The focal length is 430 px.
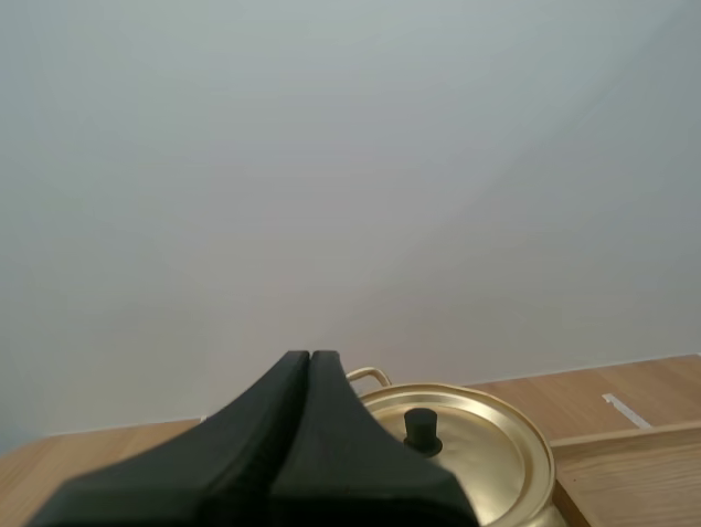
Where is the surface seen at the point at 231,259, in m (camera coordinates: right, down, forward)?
(-0.127, -0.005, 0.460)

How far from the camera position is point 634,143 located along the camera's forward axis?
17.95 inches

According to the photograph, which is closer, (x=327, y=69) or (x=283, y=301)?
(x=327, y=69)

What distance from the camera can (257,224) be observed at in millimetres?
452

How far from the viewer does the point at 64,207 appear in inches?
17.05

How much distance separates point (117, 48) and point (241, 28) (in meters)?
0.116

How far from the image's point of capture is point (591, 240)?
48.2cm

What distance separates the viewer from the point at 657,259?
1.621 ft

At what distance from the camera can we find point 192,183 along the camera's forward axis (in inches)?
17.17

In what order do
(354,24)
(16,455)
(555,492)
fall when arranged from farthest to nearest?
(16,455), (354,24), (555,492)

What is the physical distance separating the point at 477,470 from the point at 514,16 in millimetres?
409

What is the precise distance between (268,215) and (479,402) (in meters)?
0.271

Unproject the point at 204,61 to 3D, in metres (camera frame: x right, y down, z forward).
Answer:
(-0.138, -0.192, 0.406)

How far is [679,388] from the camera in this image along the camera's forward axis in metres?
0.459

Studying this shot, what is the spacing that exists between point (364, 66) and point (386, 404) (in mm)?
317

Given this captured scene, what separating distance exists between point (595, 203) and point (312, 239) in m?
0.316

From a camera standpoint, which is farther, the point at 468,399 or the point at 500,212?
the point at 500,212

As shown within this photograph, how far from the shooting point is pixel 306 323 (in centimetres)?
48.4

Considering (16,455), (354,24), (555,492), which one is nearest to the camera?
(555,492)

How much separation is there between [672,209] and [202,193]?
0.521 meters

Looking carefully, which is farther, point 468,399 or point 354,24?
point 354,24

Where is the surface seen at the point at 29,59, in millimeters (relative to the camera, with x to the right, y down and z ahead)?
(-295, -187, 395)

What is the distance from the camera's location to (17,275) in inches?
17.62
